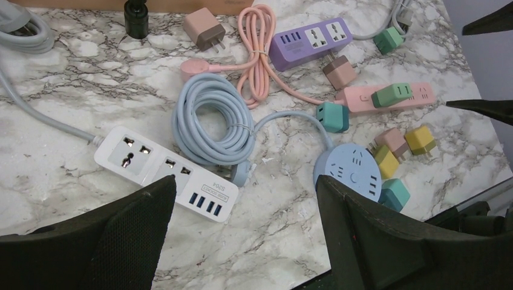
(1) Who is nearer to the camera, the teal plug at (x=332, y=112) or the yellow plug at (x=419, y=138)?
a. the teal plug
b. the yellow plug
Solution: a
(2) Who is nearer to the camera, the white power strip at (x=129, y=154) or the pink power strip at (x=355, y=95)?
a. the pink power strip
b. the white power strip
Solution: b
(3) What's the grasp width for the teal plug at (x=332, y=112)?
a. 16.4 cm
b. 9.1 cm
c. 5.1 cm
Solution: c
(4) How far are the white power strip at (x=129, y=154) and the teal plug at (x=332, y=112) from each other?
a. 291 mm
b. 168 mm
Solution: a
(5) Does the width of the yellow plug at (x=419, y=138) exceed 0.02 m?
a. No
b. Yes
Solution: b
